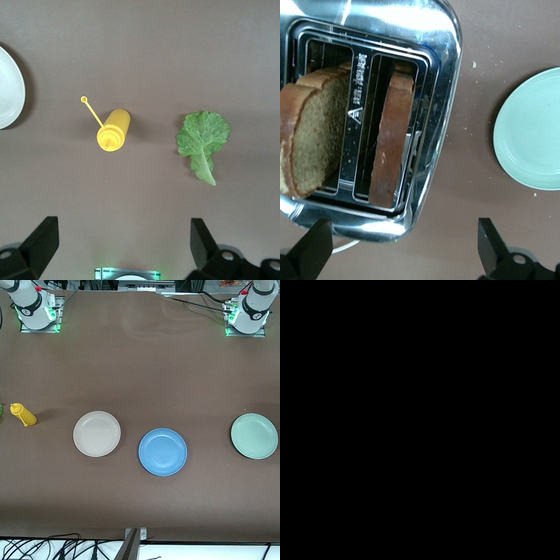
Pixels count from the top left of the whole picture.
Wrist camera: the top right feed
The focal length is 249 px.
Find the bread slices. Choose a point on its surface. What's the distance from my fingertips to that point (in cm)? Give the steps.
Where the fingertips would meet: at (405, 222), depth ≈ 16.4 cm
Bread slices: at (311, 136), depth ≈ 19.3 cm
Ahead = object depth - fingertip depth = 19.3 - 16.4 = 2.9 cm
Right of the fingertips ≈ -7.6 cm
Down from the fingertips ≈ -5.7 cm
Straight-line distance = √(ahead² + right² + down²) = √(2.9² + (-7.6)² + (-5.7)²) = 9.9 cm
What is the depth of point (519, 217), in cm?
45.5
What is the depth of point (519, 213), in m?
0.452
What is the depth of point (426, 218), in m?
0.467
